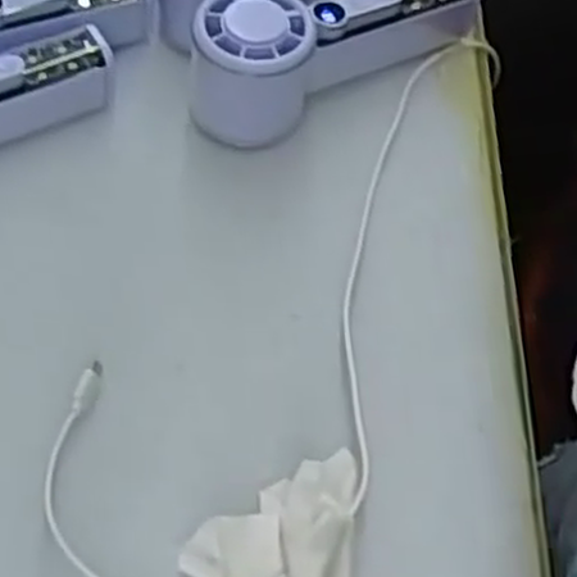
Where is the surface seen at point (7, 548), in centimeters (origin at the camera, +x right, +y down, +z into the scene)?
(-11.6, 10.8, 40.9)

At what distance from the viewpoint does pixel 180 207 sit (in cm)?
49.0

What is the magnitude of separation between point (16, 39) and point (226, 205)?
0.434ft

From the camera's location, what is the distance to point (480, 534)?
0.41 metres

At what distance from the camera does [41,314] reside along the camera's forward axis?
1.488 ft

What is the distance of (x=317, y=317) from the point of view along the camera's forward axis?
18.18 inches

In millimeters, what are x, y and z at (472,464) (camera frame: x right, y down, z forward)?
(76, 73, 426)

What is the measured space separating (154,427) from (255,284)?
0.08 metres

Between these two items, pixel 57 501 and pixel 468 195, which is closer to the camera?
pixel 57 501

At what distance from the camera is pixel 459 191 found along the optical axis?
0.50 meters

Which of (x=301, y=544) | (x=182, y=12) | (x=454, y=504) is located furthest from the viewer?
(x=182, y=12)

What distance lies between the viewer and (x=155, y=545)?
40.1 centimetres

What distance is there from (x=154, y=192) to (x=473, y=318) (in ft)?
0.54

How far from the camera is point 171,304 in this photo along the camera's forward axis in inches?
18.06

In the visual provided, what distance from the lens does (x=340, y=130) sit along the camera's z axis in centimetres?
51.8

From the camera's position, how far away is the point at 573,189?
962mm

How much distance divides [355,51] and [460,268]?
0.403 ft

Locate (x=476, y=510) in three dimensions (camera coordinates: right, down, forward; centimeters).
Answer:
(7.6, 9.0, 41.5)

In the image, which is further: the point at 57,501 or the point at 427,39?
the point at 427,39

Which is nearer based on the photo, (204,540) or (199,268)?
(204,540)

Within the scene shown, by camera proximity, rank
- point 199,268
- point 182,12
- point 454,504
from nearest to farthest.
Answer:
point 454,504
point 199,268
point 182,12

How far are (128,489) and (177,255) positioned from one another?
117 mm

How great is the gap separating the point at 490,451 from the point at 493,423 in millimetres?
13
